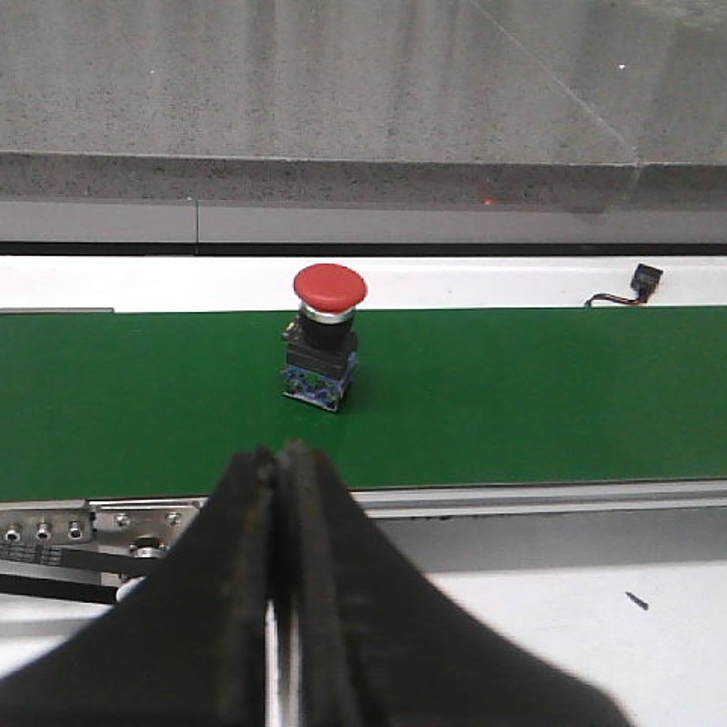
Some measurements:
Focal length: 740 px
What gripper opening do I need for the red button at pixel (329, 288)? 3.7 cm.
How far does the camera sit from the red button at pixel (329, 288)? 38.0 cm.
